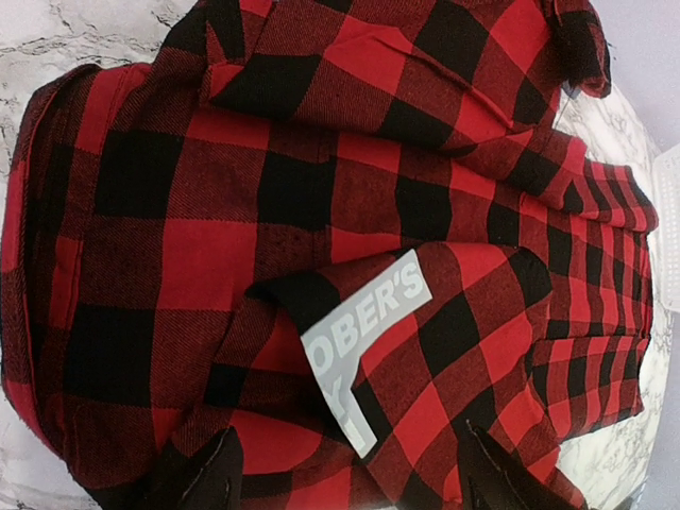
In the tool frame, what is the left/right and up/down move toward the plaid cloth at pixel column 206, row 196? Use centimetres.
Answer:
left 6.0 cm / up 5.3 cm
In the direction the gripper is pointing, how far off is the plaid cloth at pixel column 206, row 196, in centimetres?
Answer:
approximately 7.8 cm
